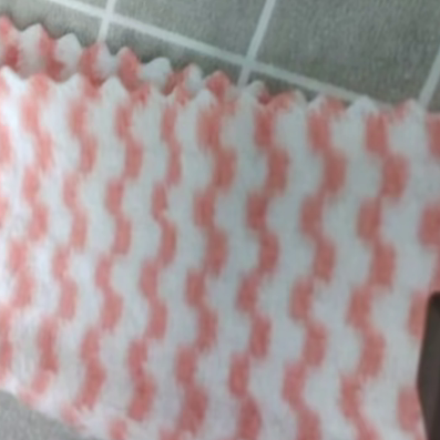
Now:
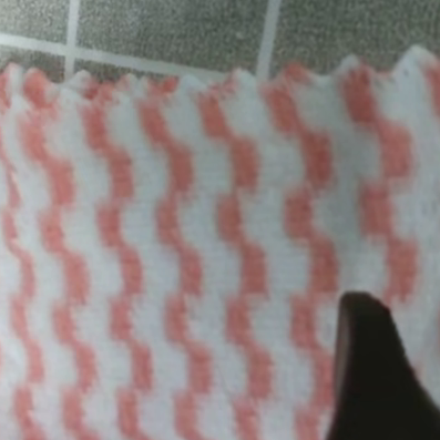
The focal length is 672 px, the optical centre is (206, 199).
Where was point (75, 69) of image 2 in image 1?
[250, 78]
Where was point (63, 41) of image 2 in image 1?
[243, 54]
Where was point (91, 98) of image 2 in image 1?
[265, 103]
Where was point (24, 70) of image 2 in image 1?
[206, 71]
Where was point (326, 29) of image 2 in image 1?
out of view
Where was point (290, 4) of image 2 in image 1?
out of view
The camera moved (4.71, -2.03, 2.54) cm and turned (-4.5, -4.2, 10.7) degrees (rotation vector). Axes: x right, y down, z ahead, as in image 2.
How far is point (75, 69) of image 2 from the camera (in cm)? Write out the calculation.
Same point in image 1: (250, 78)
Lens distortion: small
With the camera's turn undone = (250, 78) rotated by (4.5, 4.2, -10.7) degrees = (272, 11)
Parallax in x = 272 − 75 = 197 px
Pixels from centre = 272 − 206 = 66 px
Depth = (focal length × move right − pixels from centre × move ahead) / parallax = (672 × 4.71 − 66 × 2.54) / 197 = (3165.12 − 167.64) / 197 = 2997.48 / 197 = 15.2 cm
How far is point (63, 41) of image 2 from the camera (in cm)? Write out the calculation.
Same point in image 1: (243, 54)
Lens distortion: small
With the camera's turn undone = (243, 54) rotated by (4.5, 4.2, -10.7) degrees = (260, -12)
Parallax in x = 260 − 63 = 197 px
Pixels from centre = 260 − 206 = 54 px
Depth = (focal length × move right − pixels from centre × move ahead) / parallax = (672 × 4.71 − 54 × 2.54) / 197 = (3165.12 − 137.16) / 197 = 3027.96 / 197 = 15.4 cm
